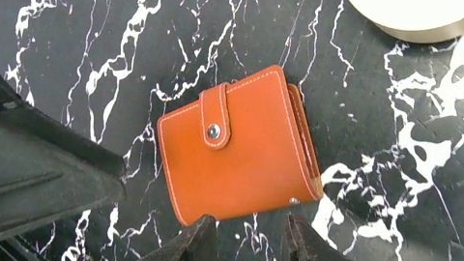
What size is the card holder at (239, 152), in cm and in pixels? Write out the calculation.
Real size ≈ 8.2 cm
Edges: (220, 84), (251, 213)
Size in pixels = sqrt((251 - 220)^2 + (213 - 84)^2) = 133 px
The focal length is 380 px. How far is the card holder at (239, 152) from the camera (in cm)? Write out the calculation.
Depth = focal length * real size / size in pixels = 380 * 8.2 / 133 = 23.4 cm
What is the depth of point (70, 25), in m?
0.31
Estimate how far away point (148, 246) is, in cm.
30.3
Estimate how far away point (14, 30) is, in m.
0.35
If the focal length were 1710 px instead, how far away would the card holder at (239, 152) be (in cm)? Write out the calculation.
Depth = focal length * real size / size in pixels = 1710 * 8.2 / 133 = 105.4 cm
